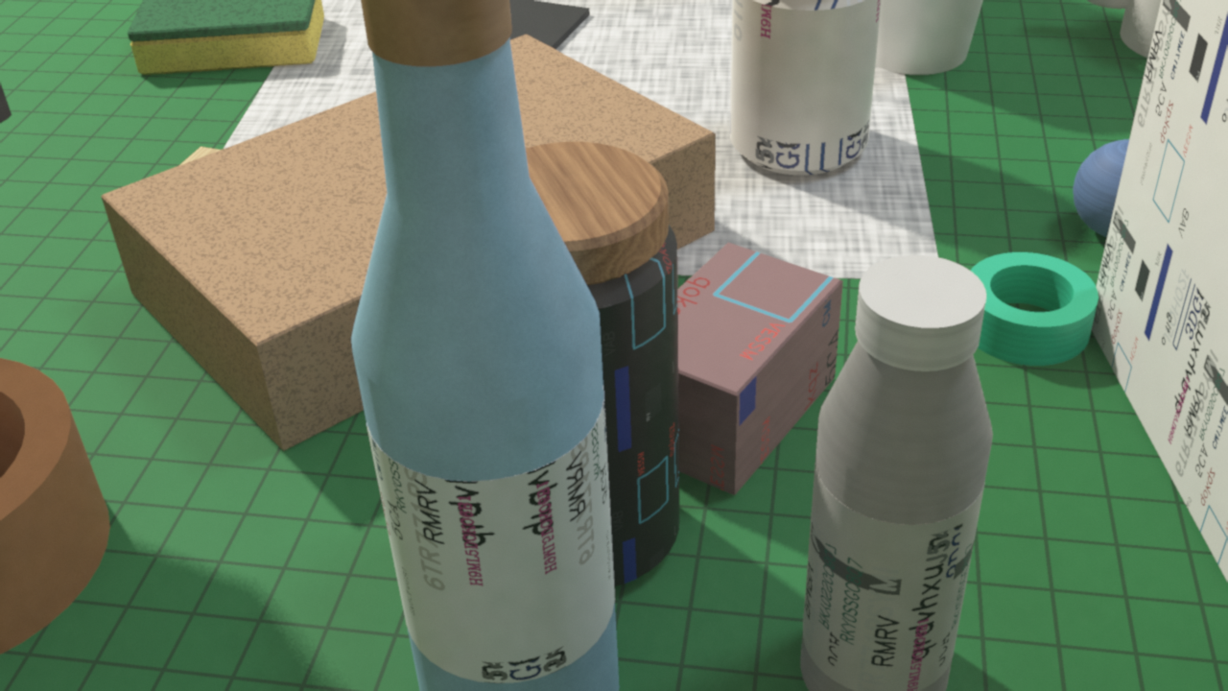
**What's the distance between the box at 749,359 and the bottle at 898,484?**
Around 128 mm.

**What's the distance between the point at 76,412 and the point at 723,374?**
Around 255 mm.

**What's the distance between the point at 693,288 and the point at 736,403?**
Around 61 mm.

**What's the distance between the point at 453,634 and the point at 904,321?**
Around 142 mm.

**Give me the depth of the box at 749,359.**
Around 457 mm.

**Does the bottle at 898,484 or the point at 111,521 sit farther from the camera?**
The point at 111,521.

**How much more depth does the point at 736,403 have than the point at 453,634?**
Around 91 mm.

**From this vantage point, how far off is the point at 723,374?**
Around 451 mm.

